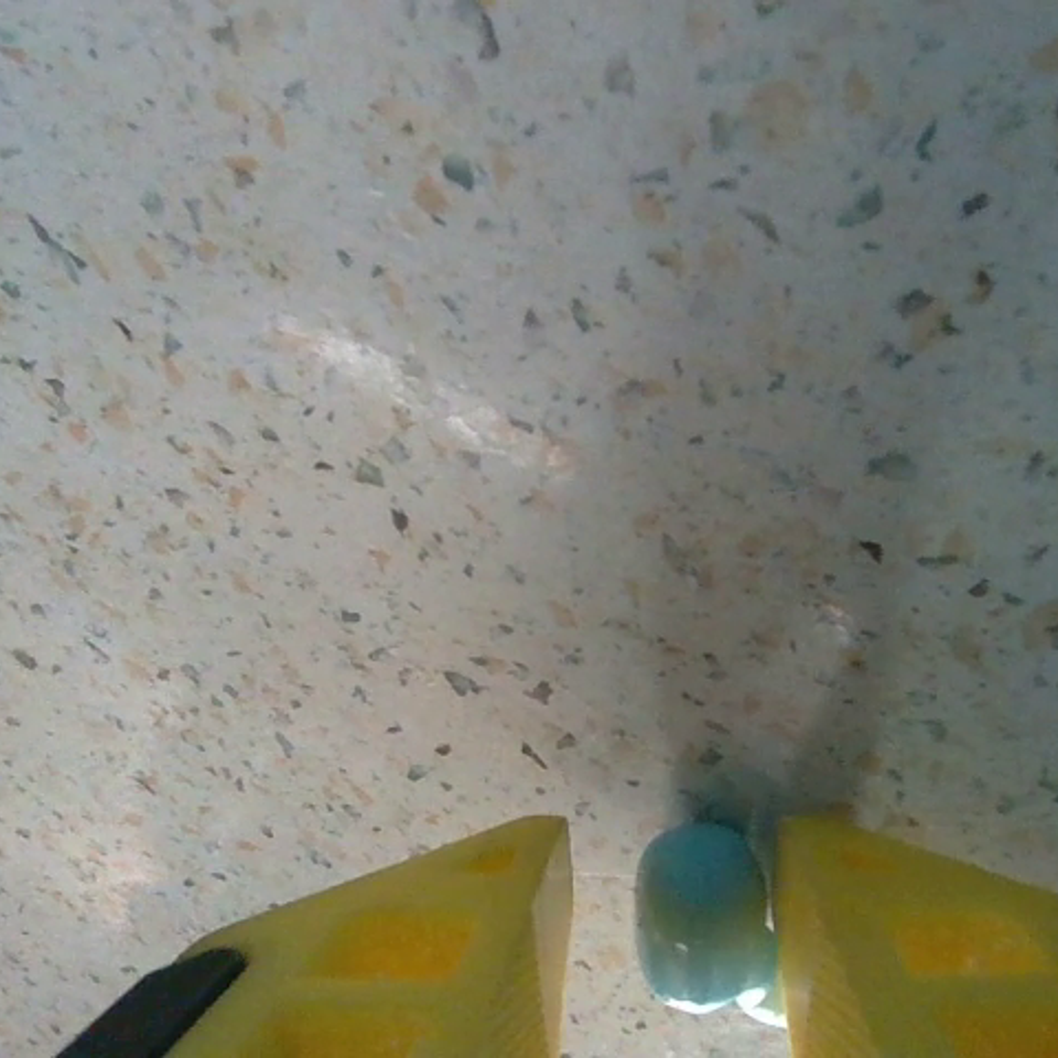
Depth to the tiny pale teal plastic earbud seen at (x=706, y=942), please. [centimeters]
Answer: 8.7
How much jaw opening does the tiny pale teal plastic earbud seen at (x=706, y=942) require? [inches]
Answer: 0.5
